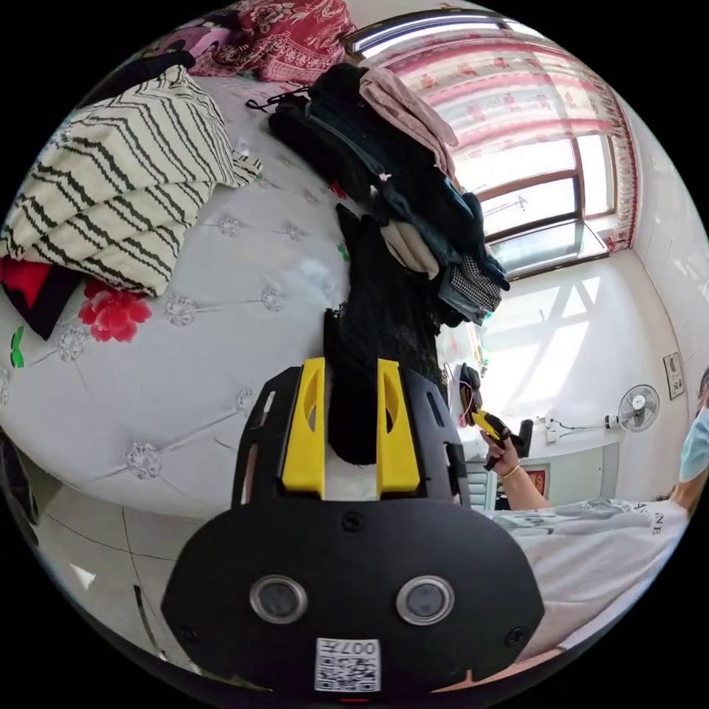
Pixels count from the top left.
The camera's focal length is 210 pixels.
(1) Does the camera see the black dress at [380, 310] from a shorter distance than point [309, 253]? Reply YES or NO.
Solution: NO
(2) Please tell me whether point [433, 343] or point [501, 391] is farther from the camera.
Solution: point [501, 391]
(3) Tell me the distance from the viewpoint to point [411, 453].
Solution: about 71 mm
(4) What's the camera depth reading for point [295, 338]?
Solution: about 278 mm
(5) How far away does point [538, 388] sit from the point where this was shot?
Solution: about 1589 mm
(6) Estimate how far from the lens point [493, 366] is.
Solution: about 1981 mm
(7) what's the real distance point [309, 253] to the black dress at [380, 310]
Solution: about 196 mm
